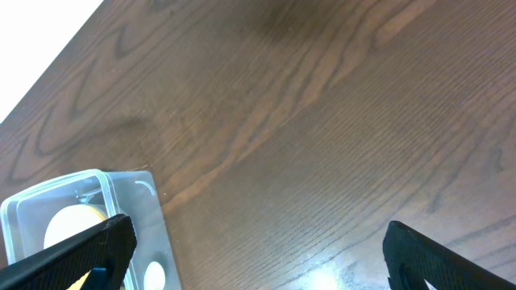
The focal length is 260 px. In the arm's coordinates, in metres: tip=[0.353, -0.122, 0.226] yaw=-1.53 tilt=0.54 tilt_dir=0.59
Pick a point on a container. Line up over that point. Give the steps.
Container: pixel (117, 192)
Going straight down, the gripper lands at: (314, 177)
Error right in the picture ≈ -0.218 m
Error up in the picture ≈ -0.017 m
Picture right, in the arm's axes = (cos(yaw), sin(yaw)) = (cos(-1.53), sin(-1.53)) = (0.041, -0.999)
Picture up, in the arm's axes = (-sin(yaw), cos(yaw)) = (0.999, 0.041)
Move = error right × picture right + error up × picture up = -0.218 × (0.041, -0.999) + (-0.017) × (0.999, 0.041) = (-0.026, 0.217) m
Target = tip + move = (0.353, -0.122) + (-0.026, 0.217) = (0.327, 0.095) m
Distance to move = √((-0.026)² + 0.217²) = 0.219 m
Lined up before moving (within 0.02 m)? 0.219 ≥ 0.02, so no
